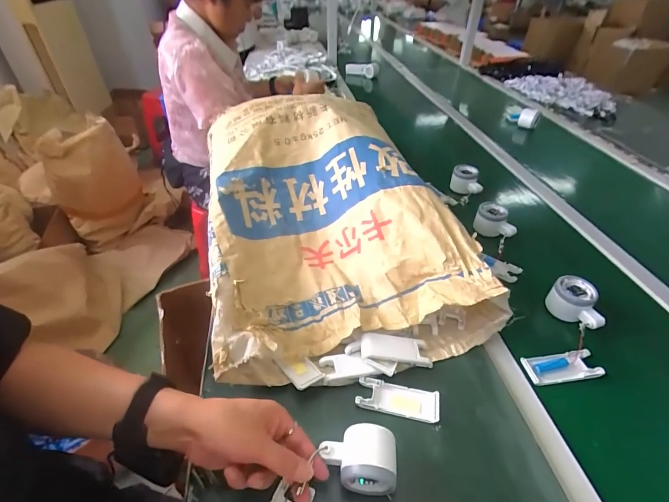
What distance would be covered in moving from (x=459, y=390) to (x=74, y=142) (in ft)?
6.555

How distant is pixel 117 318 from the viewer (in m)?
1.645

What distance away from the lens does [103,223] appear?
217.9 centimetres

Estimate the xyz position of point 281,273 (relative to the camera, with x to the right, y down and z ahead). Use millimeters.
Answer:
(-88, 37, 573)

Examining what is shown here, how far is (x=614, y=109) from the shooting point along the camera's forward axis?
1421 millimetres

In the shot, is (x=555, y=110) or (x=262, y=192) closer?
(x=262, y=192)

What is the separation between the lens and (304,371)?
1.565ft

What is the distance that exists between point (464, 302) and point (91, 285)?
1.833 metres

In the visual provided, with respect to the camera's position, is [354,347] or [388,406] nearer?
[388,406]

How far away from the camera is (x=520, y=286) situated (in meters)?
0.650

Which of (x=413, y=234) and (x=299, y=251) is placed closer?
(x=413, y=234)

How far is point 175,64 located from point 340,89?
983 mm

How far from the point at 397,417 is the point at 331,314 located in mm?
169

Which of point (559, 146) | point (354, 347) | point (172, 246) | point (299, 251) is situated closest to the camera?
point (354, 347)

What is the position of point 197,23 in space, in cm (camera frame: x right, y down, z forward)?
(-43.0, -71.4, 107.8)

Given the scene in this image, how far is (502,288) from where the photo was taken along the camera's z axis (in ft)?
1.452

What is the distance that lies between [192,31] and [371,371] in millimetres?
1148

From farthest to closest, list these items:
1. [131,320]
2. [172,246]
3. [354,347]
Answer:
[172,246] > [131,320] > [354,347]

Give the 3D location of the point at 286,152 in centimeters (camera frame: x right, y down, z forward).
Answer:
(-10.0, -20.7, 71.9)

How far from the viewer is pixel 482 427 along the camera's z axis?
1.419 ft

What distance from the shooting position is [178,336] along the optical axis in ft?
3.349

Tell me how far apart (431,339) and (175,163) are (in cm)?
119.1

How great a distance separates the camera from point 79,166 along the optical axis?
1710mm
